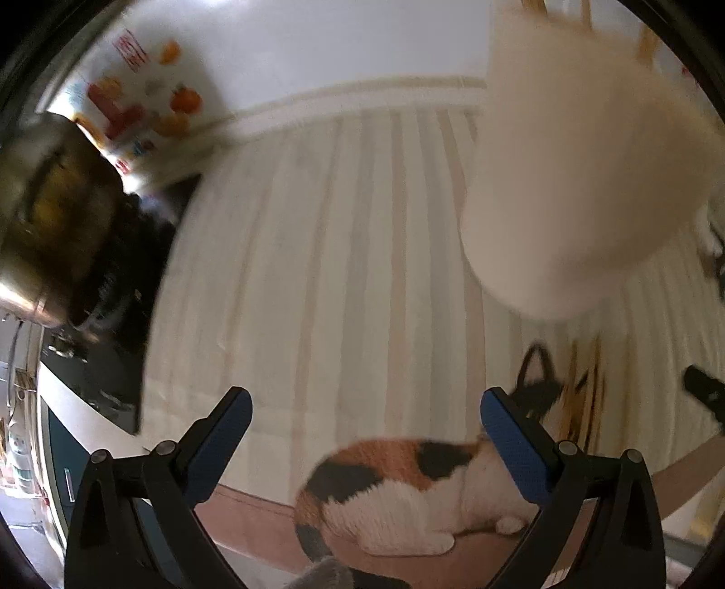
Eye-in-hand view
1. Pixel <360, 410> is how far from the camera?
0.207 m
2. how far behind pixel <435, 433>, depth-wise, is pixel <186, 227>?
0.125 m
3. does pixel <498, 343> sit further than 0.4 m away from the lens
no
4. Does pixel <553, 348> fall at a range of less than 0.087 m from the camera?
no
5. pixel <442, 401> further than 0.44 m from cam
no
